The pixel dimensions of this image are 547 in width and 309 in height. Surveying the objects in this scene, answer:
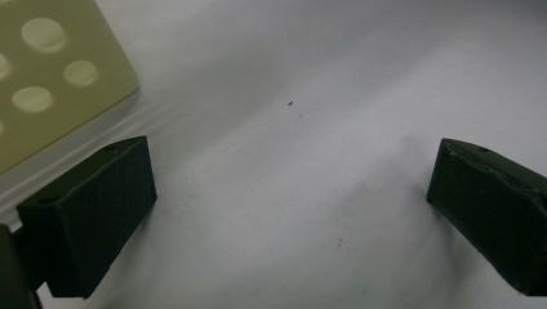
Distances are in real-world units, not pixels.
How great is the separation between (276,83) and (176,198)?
0.060 meters

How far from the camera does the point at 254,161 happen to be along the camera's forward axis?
10.1 centimetres

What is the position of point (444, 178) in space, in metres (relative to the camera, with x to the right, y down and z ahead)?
(0.048, 0.007, 0.078)

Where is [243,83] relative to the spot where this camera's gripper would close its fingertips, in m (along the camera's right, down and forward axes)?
(-0.022, -0.031, 0.003)

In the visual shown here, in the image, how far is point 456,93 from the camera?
4.56 inches

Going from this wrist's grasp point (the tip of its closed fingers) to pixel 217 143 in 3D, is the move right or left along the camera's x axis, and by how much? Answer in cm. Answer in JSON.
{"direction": "left", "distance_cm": 3.1}

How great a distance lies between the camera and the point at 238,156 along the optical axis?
0.334ft

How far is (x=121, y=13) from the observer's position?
0.421 ft

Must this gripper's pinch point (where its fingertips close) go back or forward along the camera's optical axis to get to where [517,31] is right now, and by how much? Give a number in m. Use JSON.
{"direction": "forward", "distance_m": 0.020}

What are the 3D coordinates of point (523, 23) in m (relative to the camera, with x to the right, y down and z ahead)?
(0.120, -0.063, 0.134)

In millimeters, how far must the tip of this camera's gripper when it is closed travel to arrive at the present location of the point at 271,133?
16

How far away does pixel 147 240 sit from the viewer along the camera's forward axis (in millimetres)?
90

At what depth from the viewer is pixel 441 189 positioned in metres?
0.080

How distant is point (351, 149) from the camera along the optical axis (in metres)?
0.104

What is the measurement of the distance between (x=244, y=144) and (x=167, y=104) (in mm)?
36

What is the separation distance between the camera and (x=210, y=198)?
9.5 centimetres

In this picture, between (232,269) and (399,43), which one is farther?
(399,43)

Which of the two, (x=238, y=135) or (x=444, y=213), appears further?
(x=238, y=135)

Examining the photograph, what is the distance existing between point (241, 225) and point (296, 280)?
0.078 ft

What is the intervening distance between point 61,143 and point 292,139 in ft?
0.279

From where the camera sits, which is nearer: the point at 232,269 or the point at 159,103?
the point at 232,269

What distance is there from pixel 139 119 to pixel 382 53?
0.105 meters

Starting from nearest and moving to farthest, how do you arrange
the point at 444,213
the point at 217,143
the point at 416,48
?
the point at 444,213, the point at 217,143, the point at 416,48

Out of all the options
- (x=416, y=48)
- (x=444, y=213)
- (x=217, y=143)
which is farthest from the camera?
(x=416, y=48)

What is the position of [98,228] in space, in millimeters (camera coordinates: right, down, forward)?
(-39, 17, 63)

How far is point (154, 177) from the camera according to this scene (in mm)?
98

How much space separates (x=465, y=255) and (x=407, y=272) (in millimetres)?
21
